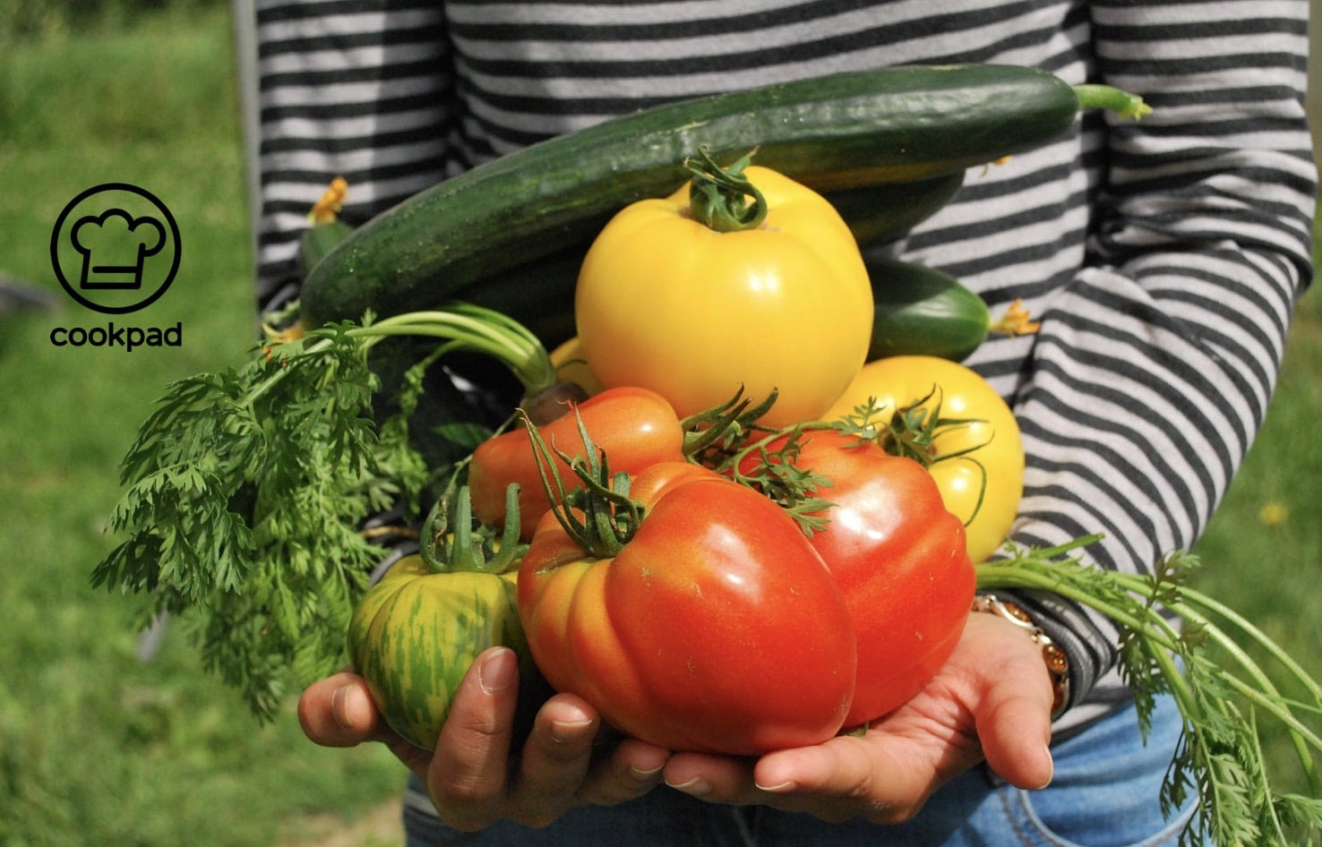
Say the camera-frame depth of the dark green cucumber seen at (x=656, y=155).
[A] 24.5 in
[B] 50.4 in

A

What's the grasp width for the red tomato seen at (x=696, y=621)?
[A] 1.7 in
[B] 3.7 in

B

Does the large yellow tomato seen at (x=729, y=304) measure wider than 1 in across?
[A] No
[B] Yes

B

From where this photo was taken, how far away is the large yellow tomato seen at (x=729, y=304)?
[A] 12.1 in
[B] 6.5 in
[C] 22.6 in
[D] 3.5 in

C

